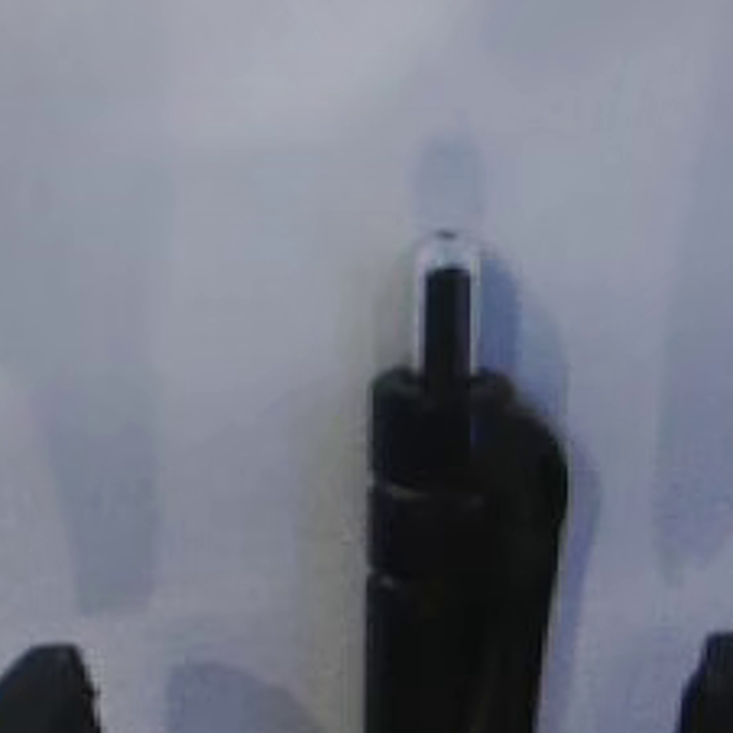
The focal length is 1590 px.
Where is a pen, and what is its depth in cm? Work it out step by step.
Location: (468, 471)
Edges: (366, 712), (532, 716)
Size in pixels = √((532 - 366)² + (716 - 712)²) = 166 px
Physical size ≈ 1.4 cm
Depth = focal length × physical size / size in pixels = 1590 × 1.4 / 166 = 13.4 cm
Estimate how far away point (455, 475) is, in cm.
12.3
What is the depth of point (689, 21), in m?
0.124
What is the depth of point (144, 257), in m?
0.127
